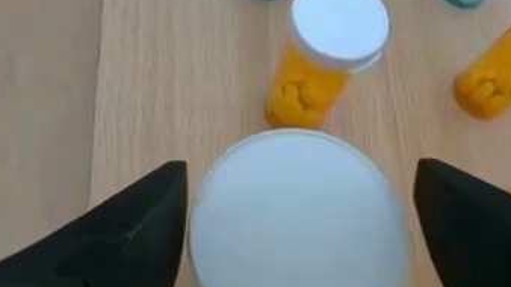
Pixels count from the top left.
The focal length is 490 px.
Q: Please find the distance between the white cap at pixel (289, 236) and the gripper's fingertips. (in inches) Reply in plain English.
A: The distance from the fingertips to the white cap at pixel (289, 236) is 0.8 inches.
